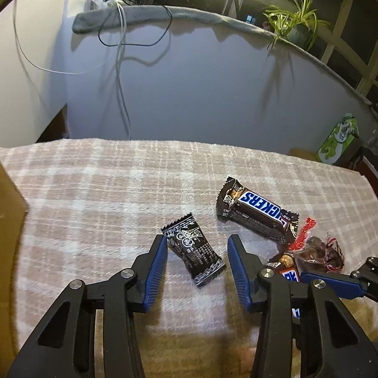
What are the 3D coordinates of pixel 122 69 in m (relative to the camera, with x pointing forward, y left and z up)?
(0.426, 0.205, 0.362)

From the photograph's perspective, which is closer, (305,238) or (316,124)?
(305,238)

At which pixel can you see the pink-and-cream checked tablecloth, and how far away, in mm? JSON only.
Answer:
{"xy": [99, 189], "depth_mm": 146}

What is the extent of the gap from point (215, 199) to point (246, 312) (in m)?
0.102

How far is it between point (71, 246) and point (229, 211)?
13.2 cm

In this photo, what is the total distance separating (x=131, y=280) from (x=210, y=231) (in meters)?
0.083

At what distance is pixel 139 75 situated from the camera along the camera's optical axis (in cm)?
45.1

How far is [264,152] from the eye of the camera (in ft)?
0.750

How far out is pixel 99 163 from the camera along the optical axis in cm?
16.3

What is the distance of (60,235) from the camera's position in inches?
4.44

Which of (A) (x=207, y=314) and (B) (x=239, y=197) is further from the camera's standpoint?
(B) (x=239, y=197)

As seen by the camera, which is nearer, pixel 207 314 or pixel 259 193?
pixel 207 314

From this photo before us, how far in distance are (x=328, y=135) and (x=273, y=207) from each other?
2.783 feet

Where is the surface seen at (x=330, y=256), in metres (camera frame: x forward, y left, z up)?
(0.105, -0.116, -0.055)

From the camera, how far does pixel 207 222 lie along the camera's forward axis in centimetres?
14.7

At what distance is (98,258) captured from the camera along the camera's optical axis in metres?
0.111

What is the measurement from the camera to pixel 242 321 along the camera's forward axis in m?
0.100

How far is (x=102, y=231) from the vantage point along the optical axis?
0.408ft
